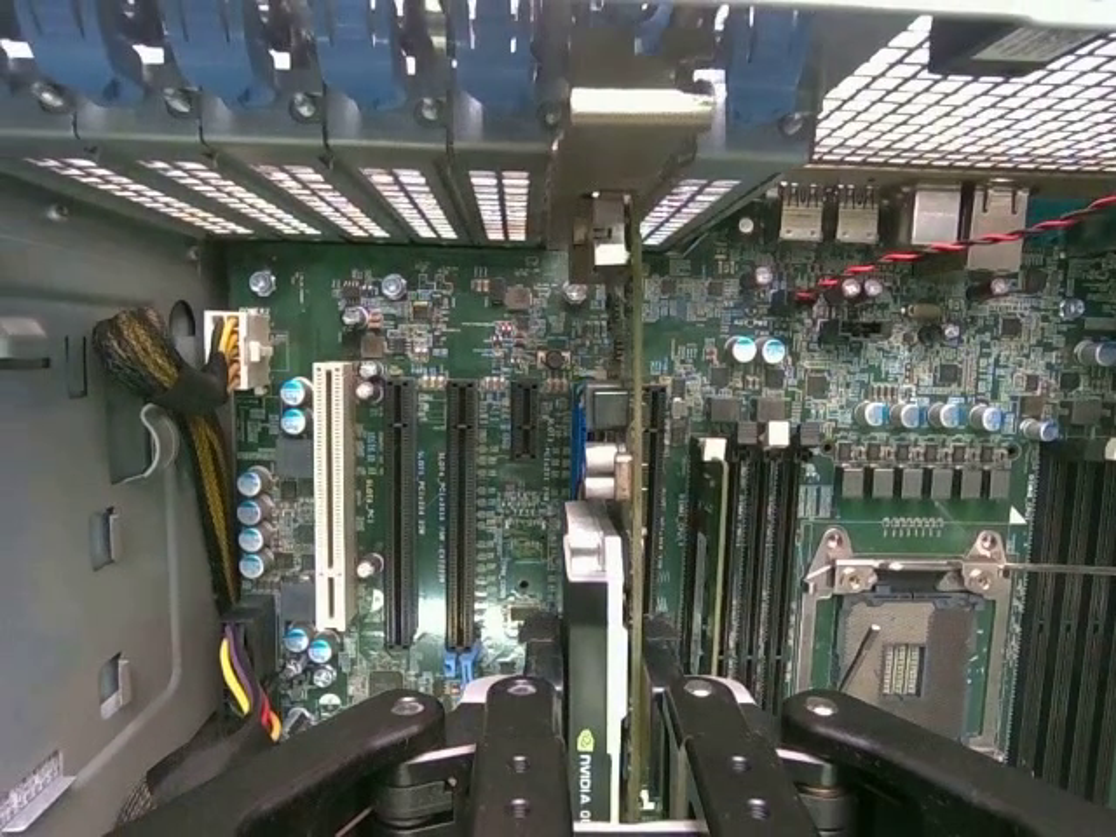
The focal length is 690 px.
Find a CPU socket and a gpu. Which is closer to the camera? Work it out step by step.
CPU socket: pixel (907, 647), depth ≈ 24.2 cm
Gpu: pixel (597, 602), depth ≈ 12.8 cm
Depths: 12.8 < 24.2
Closer: gpu
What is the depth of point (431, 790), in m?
0.094
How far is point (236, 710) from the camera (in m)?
0.202
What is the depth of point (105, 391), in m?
0.167
